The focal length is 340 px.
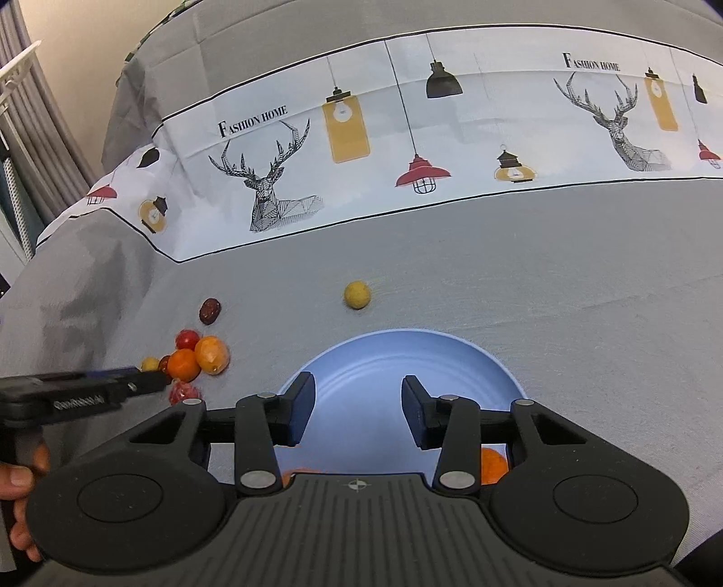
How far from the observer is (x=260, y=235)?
0.50 m

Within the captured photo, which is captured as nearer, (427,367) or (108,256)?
(427,367)

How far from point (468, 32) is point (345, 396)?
568 millimetres

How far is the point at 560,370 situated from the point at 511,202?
24.8 centimetres

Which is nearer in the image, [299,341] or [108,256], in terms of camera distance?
[299,341]

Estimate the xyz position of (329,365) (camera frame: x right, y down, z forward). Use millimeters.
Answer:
(-25, 52, 277)

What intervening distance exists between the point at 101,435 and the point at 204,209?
0.44 m

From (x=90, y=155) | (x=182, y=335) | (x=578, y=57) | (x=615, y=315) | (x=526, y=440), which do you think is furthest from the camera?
(x=90, y=155)

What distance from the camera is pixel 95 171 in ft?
2.56

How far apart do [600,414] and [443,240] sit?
0.26 metres

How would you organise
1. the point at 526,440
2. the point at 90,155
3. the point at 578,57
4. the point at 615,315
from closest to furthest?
1. the point at 526,440
2. the point at 615,315
3. the point at 578,57
4. the point at 90,155

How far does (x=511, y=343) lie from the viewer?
26.8 cm

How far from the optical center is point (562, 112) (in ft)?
1.38

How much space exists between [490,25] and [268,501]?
0.64 m

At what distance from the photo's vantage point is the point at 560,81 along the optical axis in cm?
40.3

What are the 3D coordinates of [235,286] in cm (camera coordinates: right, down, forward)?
(-16.3, -2.1, 42.6)

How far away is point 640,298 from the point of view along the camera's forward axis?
248mm

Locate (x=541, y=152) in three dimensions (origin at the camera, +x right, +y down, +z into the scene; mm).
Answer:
(284, -233, 435)

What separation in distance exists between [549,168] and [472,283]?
271 mm

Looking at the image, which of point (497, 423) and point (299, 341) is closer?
point (497, 423)

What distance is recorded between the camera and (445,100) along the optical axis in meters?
0.45

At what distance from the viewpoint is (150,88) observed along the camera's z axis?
46.4 centimetres

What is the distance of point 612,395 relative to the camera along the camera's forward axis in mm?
203
